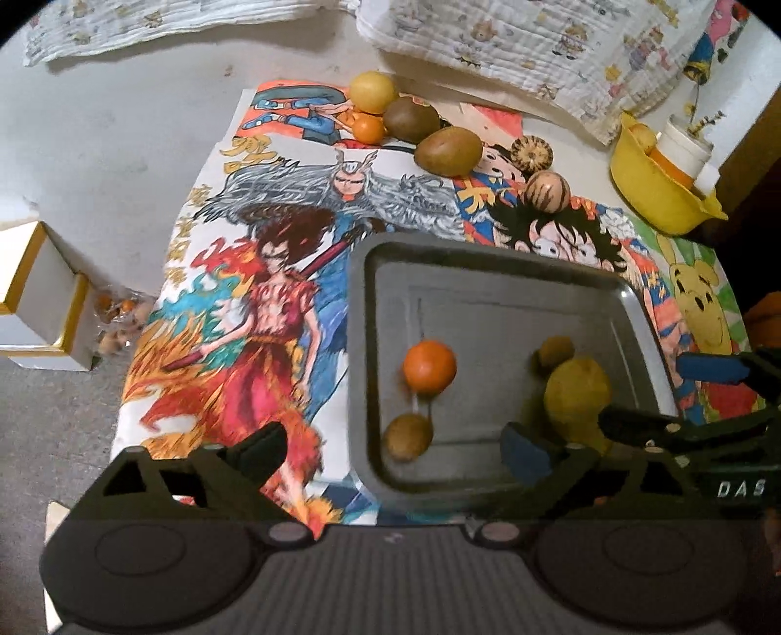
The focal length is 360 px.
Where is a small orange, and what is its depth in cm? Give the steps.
Position in the image: (429, 362)
Edge pixels: (409, 386), (448, 347)
Apparent size = sqrt((448 - 409)^2 + (386 - 347)^2) = 55 px
True size: about 3.5 cm
Distance = focal length * true size / apparent size = 360 * 3.5 / 55 = 22.9 cm
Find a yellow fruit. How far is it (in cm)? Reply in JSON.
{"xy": [372, 89], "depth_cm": 35.3}
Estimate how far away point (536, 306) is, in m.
0.297
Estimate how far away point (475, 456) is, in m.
0.224
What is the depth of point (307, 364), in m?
0.236
